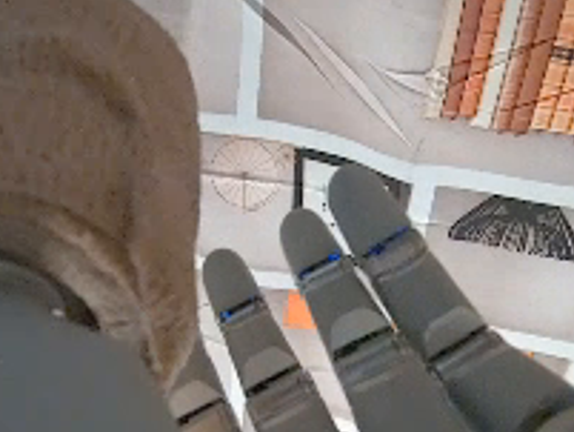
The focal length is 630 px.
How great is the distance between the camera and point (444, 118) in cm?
57.0

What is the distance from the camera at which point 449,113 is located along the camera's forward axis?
1.862 feet

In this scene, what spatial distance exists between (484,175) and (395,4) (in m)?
0.15

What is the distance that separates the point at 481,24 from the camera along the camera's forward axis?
0.54 m

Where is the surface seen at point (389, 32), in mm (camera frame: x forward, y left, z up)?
(554, -80, 131)

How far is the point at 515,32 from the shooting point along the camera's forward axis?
539 mm

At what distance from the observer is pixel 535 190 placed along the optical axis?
0.58m

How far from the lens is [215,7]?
0.59m

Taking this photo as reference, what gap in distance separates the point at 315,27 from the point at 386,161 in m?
0.12

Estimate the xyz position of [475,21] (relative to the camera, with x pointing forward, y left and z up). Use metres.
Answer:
(0.540, -0.144, 0.133)

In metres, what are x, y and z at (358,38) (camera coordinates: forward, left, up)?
(0.563, -0.056, 0.129)

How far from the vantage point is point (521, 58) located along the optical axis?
1.788ft

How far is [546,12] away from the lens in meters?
0.53

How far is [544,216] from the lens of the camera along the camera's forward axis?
0.59 m
